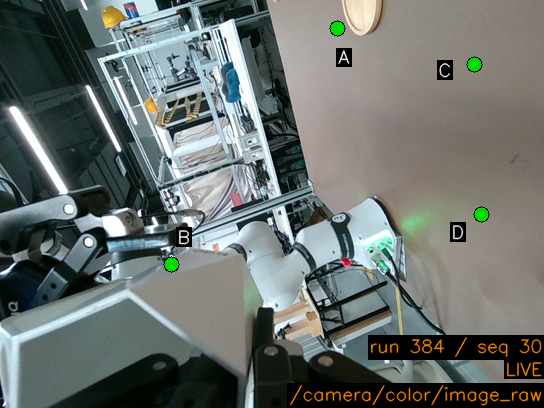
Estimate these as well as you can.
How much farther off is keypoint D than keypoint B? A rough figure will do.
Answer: 0.38 m.
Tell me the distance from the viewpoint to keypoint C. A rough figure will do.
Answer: 0.46 m.
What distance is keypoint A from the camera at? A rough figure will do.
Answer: 0.82 m.
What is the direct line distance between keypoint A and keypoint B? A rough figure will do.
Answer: 0.83 m.
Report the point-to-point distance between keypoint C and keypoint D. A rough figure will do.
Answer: 0.24 m.
